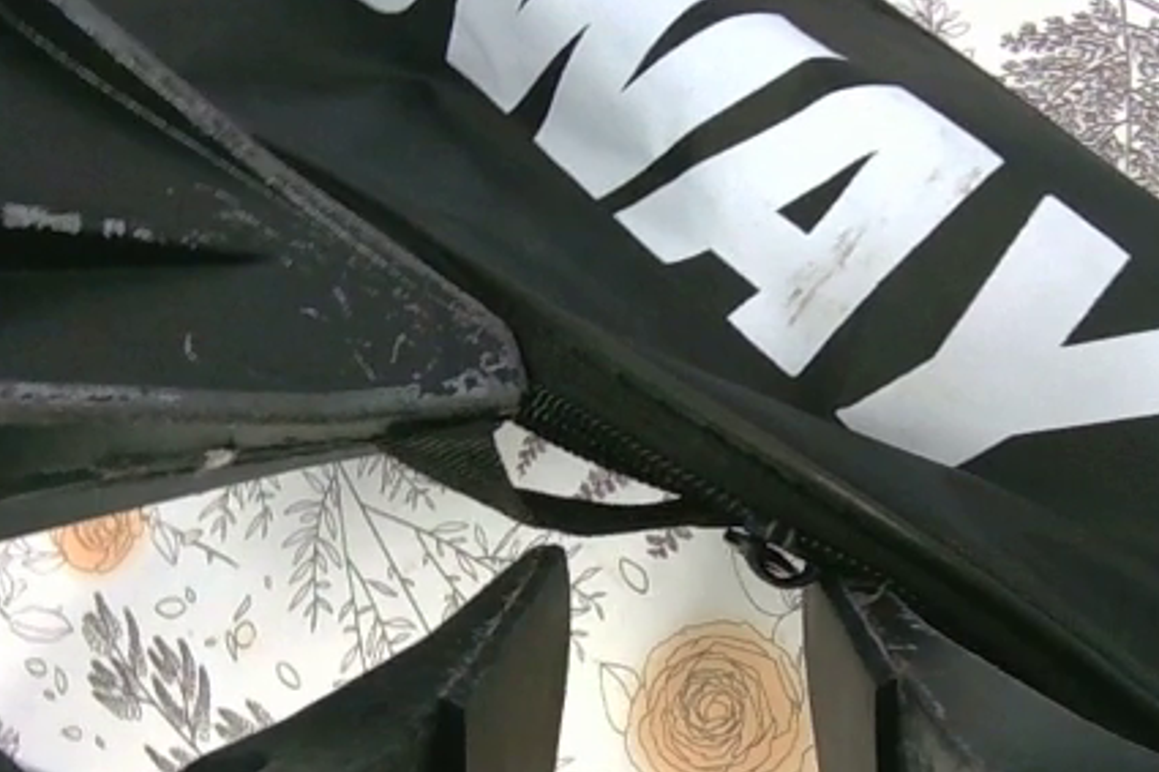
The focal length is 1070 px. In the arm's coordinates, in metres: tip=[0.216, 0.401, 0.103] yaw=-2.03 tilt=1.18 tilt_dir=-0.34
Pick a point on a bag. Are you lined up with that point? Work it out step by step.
Bag: at (816, 285)
Spot straight below the gripper: (797, 641)
Gap right in the image ≈ 0.019 m
Gap up in the image ≈ 0.047 m
Image right, in the arm's axes = (cos(yaw), sin(yaw)) = (cos(-2.03), sin(-2.03)) = (-0.443, -0.896)
Image up, in the arm's axes = (-sin(yaw), cos(yaw)) = (0.896, -0.443)
Move = gap right × image right + gap up × image up = 0.019 × (-0.443, -0.896) + 0.047 × (0.896, -0.443) = (0.034, -0.038) m
New position = tip + move = (0.216, 0.401) + (0.034, -0.038) = (0.250, 0.363) m
Length of the move = √(0.034² + (-0.038)²) = 0.051 m
Lined up (within 0.02 m)? 0.051 ≥ 0.02, so no
